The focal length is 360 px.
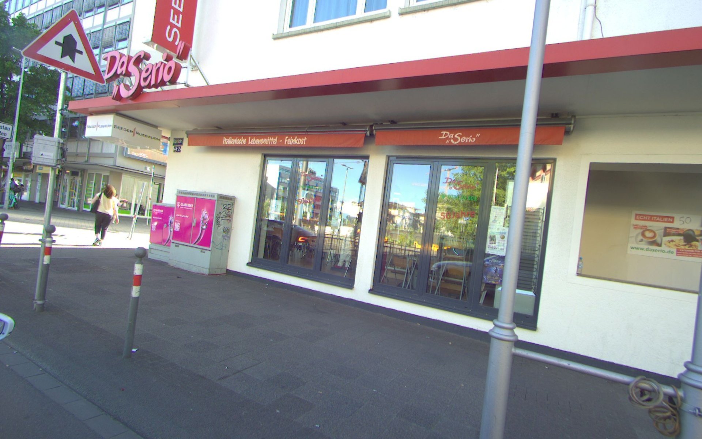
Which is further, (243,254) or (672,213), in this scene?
(243,254)

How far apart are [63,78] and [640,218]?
881 cm

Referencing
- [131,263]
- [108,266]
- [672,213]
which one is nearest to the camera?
[672,213]

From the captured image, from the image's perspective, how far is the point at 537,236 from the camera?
211 inches

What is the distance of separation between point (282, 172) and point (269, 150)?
4687 mm

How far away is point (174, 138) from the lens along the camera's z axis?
946cm

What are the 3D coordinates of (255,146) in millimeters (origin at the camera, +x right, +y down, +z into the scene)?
(-2004, -1649, 7461)

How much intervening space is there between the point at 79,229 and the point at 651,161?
19.1m

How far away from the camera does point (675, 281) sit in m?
5.96

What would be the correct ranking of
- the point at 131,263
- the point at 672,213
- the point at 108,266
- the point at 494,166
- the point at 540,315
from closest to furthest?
the point at 540,315
the point at 494,166
the point at 672,213
the point at 108,266
the point at 131,263

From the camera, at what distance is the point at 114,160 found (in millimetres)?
24456

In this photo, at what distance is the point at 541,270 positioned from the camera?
5.25m

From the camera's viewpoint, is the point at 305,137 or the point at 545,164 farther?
the point at 305,137

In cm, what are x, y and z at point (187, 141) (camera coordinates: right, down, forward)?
(-422, -217, 920)

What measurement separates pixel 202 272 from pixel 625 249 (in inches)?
324

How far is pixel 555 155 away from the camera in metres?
5.16

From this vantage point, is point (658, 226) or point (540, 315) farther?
point (658, 226)

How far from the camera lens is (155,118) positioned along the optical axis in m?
8.41

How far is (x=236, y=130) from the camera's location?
7810mm

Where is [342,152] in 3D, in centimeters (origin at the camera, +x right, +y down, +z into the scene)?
(-20, -143, 691)

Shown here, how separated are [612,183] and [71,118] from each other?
113 ft

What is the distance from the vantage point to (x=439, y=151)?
19.6 ft

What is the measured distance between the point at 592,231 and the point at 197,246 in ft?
26.0
